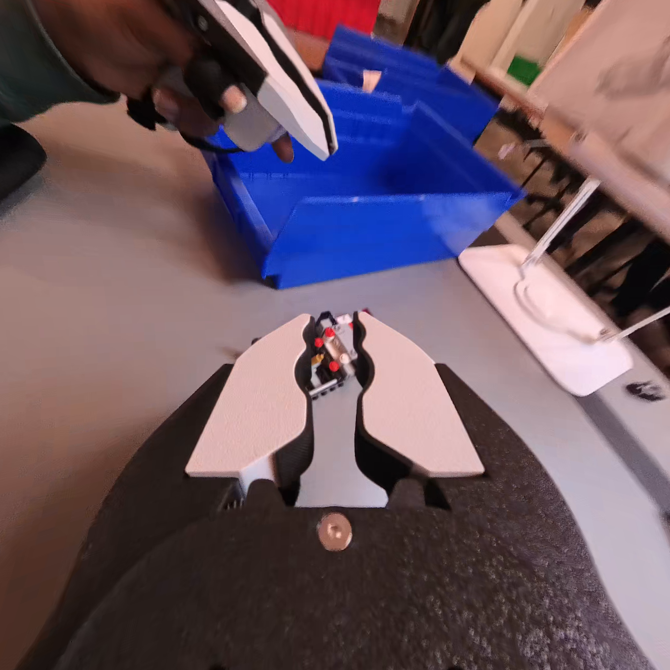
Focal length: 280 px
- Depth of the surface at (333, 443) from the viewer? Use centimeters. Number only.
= 20
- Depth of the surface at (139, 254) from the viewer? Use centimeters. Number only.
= 24
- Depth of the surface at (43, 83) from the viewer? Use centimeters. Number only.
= 19
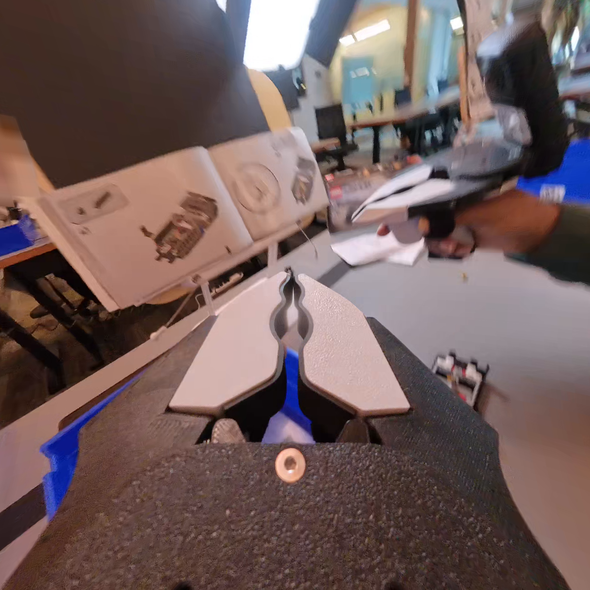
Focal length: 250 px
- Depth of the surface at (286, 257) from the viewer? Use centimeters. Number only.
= 67
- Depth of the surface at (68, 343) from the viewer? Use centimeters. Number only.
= 175
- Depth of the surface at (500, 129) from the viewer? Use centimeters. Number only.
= 24
